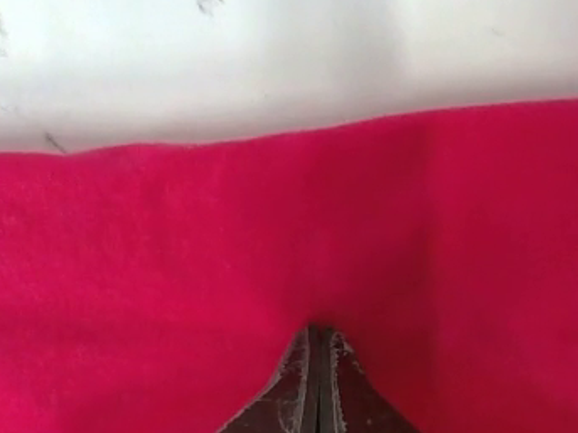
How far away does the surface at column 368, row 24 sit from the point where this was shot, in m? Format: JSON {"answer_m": 0.15}
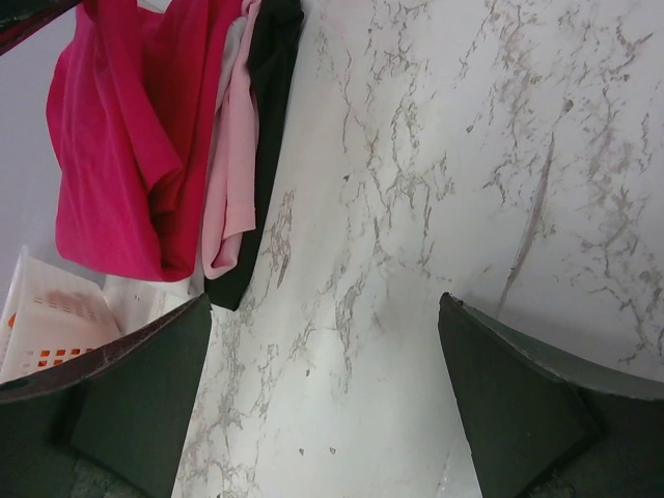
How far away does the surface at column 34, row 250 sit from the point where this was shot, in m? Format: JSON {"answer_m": 0.58}
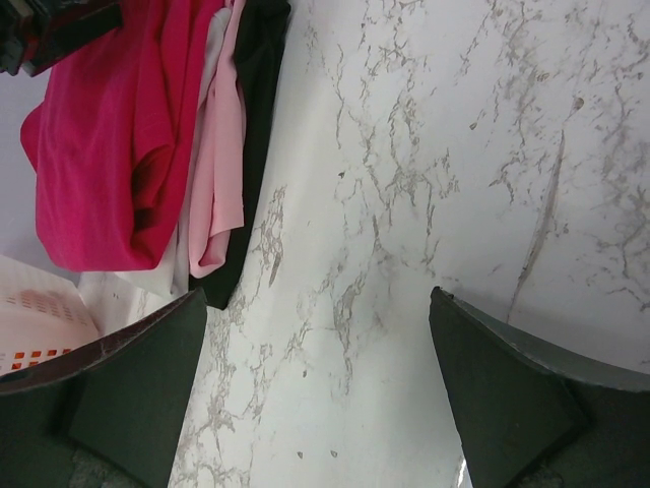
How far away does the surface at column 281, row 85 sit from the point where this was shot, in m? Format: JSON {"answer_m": 0.27}
